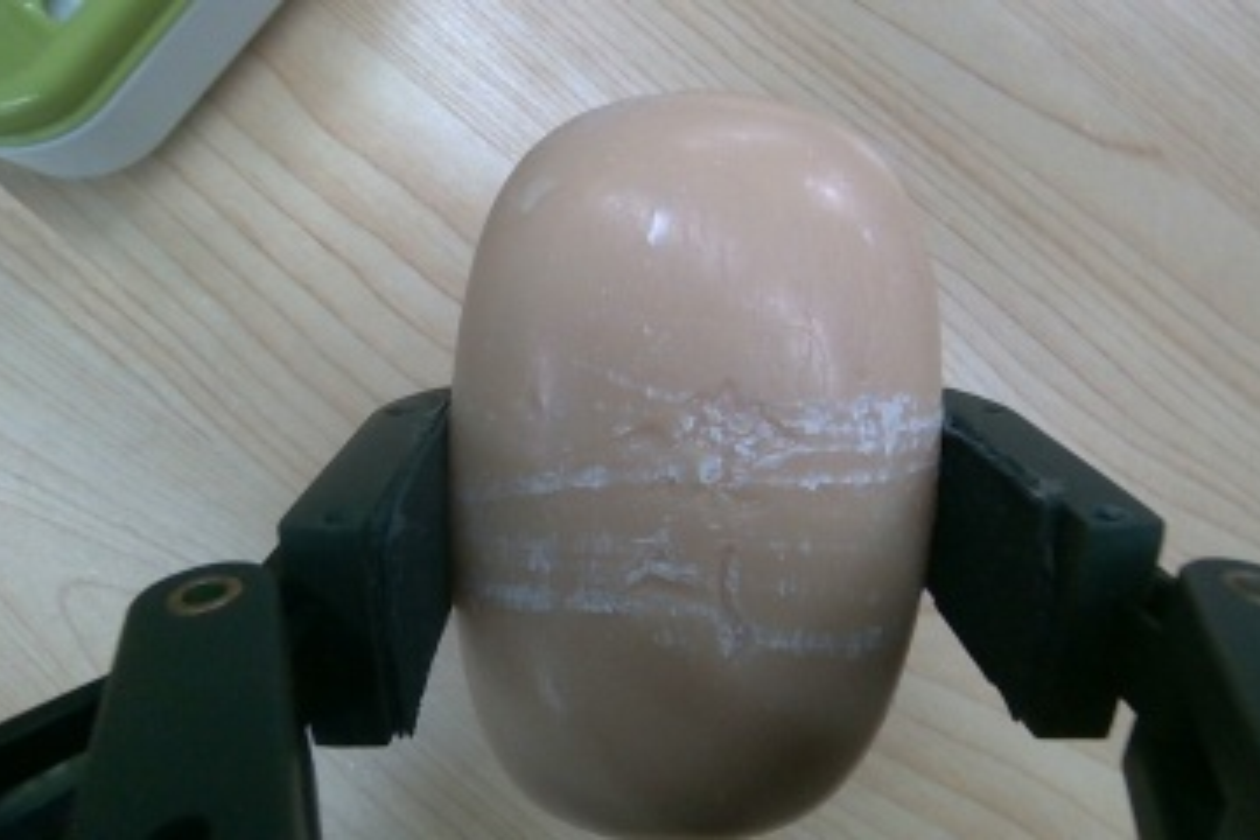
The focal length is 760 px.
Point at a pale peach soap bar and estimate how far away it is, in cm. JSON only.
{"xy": [698, 467], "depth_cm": 7.8}
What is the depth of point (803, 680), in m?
0.081
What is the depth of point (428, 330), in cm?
16.3
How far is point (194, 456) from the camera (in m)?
0.160
